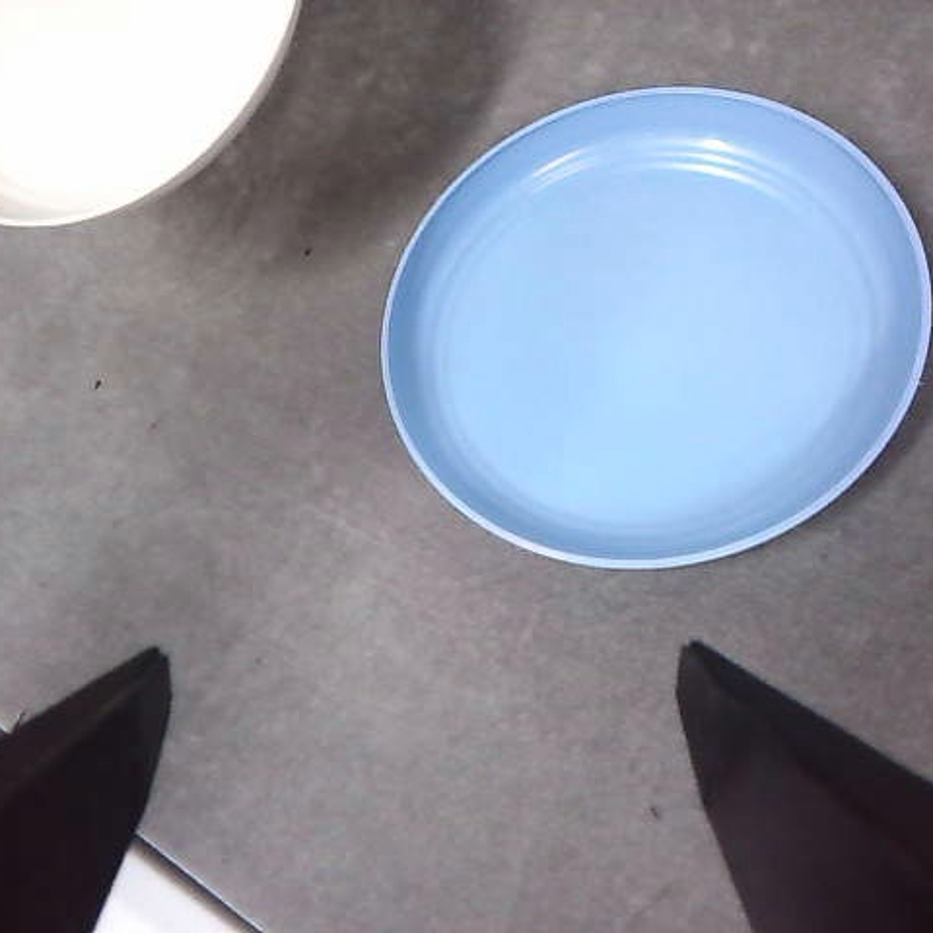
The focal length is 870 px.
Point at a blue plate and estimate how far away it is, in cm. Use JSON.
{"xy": [657, 327], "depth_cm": 35.0}
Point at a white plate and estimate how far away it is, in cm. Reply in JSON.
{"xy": [78, 98], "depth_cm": 38.1}
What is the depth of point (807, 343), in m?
0.328
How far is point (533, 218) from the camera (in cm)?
37.9
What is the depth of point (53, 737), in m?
0.094
